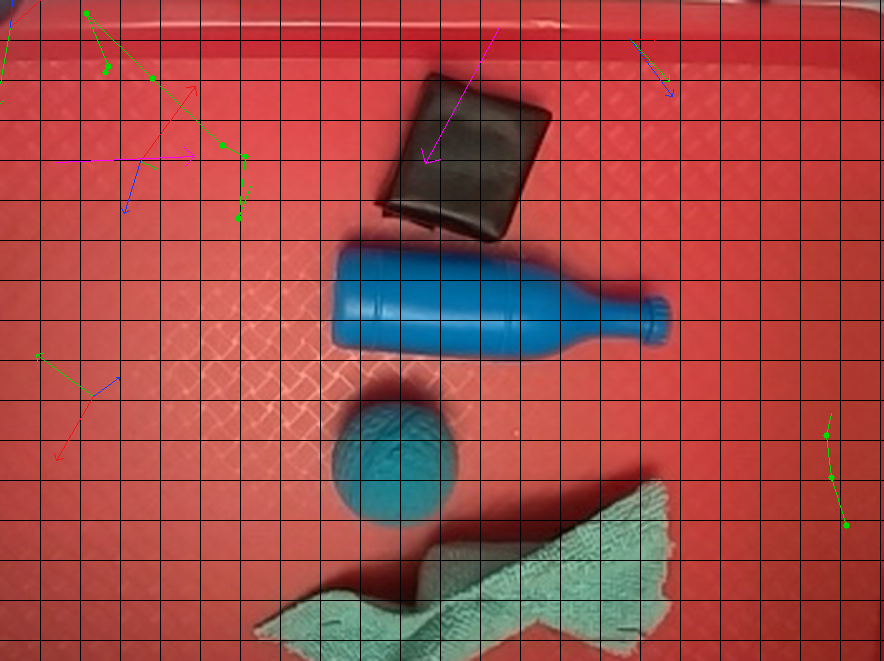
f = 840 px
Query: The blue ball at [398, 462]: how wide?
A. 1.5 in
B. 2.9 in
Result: A
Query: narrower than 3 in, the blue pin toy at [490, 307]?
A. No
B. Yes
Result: B
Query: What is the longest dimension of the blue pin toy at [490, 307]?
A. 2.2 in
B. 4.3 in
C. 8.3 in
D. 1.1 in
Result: B
